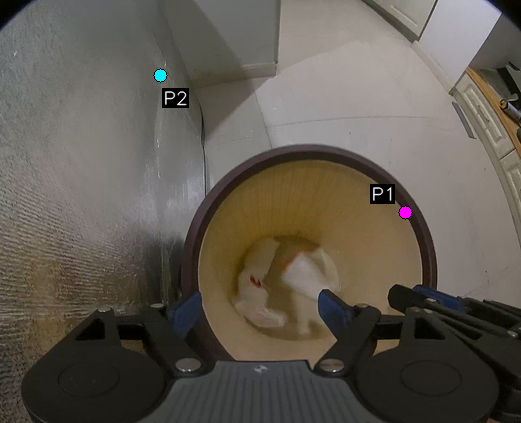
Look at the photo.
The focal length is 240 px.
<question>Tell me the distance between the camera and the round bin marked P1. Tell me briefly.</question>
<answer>9 inches or so.</answer>
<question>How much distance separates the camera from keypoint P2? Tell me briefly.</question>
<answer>Approximately 16 inches.</answer>
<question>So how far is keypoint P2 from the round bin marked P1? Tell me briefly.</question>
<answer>The distance is about 21 inches.</answer>
